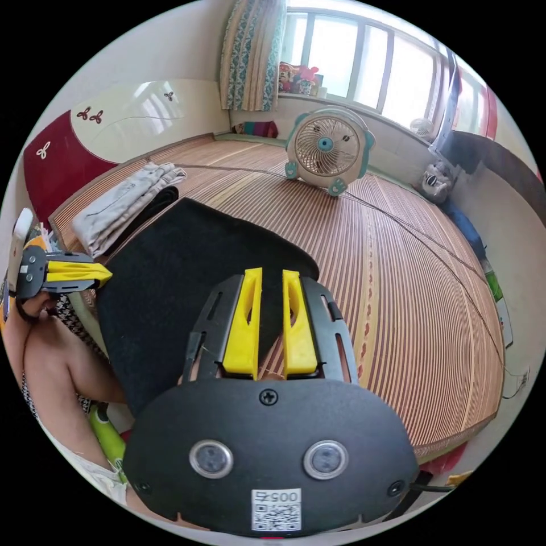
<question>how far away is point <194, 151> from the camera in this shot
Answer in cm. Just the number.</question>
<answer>85.6</answer>
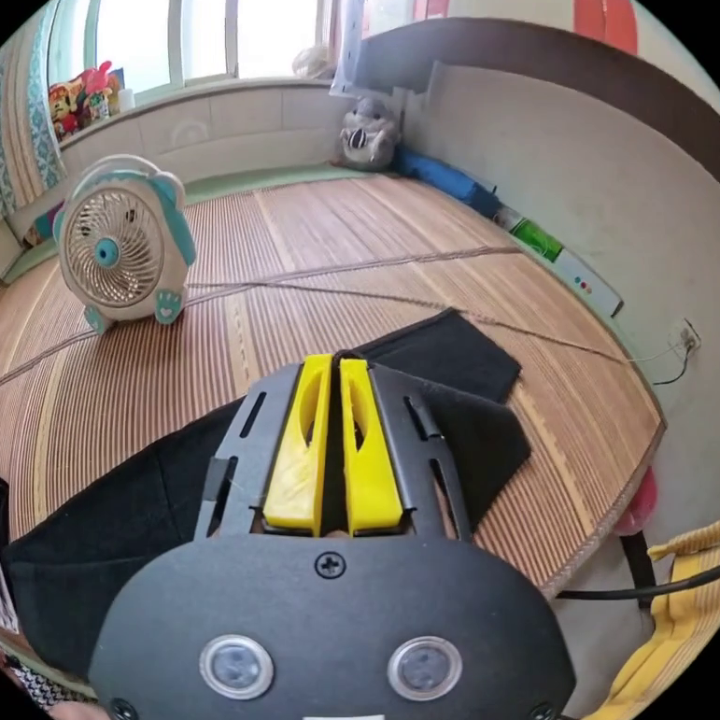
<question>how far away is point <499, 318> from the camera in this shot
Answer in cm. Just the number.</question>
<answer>51.8</answer>
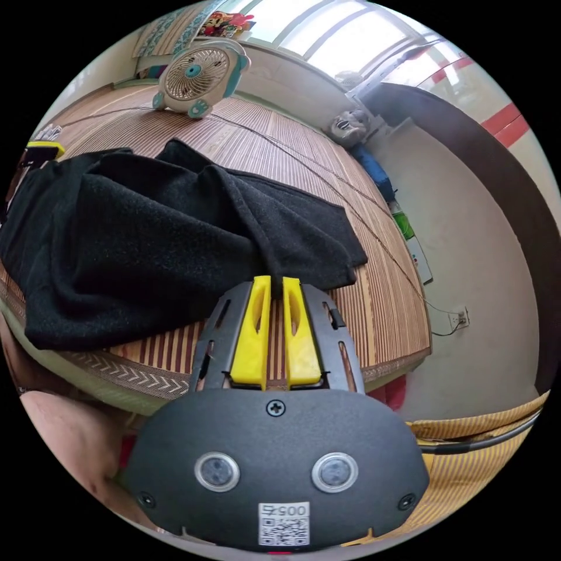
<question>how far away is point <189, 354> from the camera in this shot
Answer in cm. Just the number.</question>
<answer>15.7</answer>
